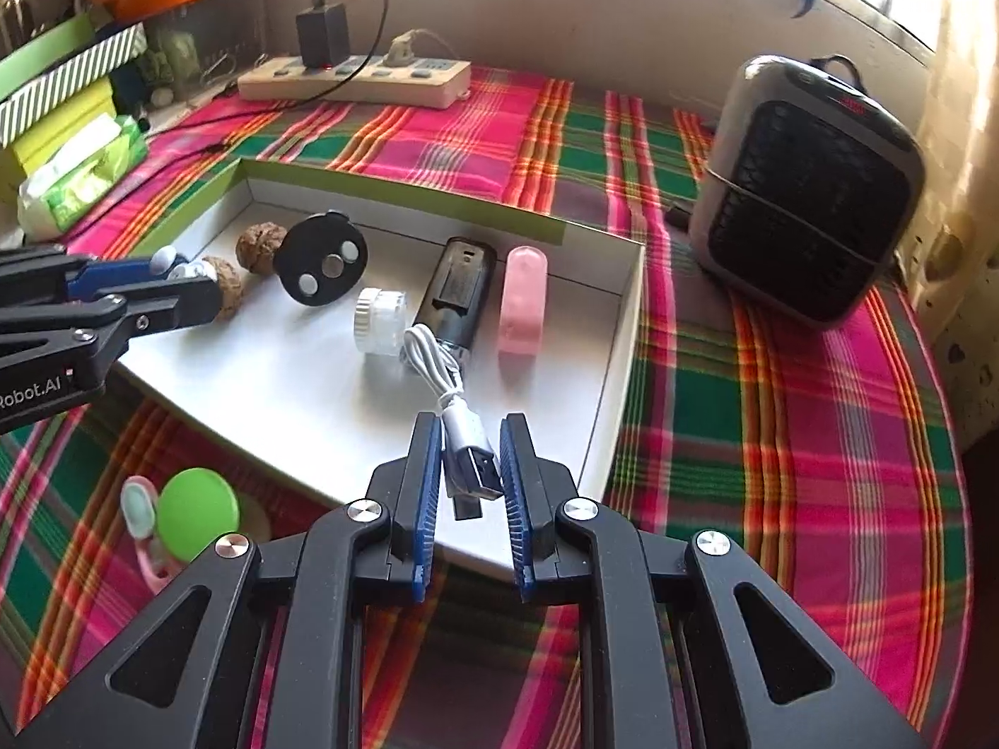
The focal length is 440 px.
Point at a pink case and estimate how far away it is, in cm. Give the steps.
Pixel: (523, 299)
Edge pixels: (501, 298), (546, 303)
Size in pixels = sqrt((546 - 501)^2 + (303 - 298)^2) = 45 px
Physical size ≈ 1.8 cm
Distance = focal length * physical size / size in pixels = 440 * 1.8 / 45 = 17.6 cm
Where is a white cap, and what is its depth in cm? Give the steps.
Pixel: (382, 321)
Edge pixels: (376, 355), (388, 290)
Size in pixels = sqrt((388 - 376)^2 + (355 - 290)^2) = 66 px
Physical size ≈ 2.6 cm
Distance = focal length * physical size / size in pixels = 440 * 2.6 / 66 = 17.3 cm
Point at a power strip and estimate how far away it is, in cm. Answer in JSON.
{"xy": [360, 84], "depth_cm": 35.3}
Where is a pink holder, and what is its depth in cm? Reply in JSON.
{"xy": [140, 515], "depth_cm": 11.0}
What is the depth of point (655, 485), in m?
0.148
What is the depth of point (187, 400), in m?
0.165
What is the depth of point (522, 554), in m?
0.071
